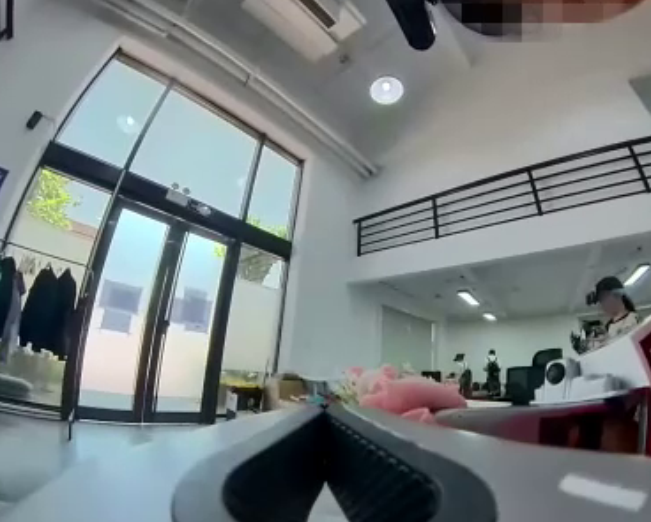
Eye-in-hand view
Distance (the spot at x=184, y=167, the spot at x=262, y=43) (m): 2.55
the spot at x=459, y=41 distance to camera (m): 3.55
sensor-to-spot at x=163, y=294 distance (m): 2.67
the spot at x=262, y=43 depth estimate (m): 3.64
